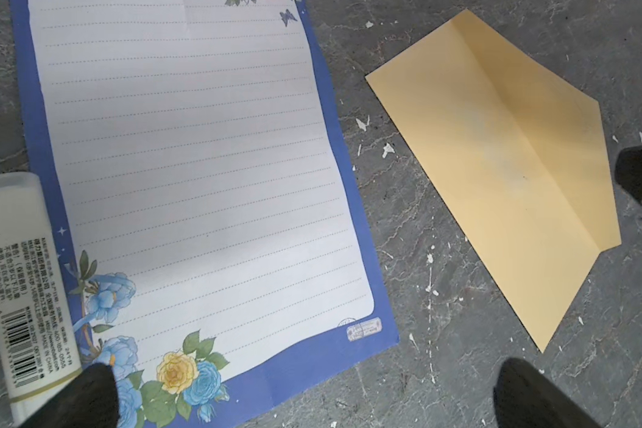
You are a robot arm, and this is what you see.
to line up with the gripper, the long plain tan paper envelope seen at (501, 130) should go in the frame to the left.
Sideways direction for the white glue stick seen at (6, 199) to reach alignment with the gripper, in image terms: right.
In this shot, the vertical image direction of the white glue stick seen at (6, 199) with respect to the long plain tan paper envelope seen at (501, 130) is down.
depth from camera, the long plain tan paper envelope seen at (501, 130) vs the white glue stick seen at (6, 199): farther
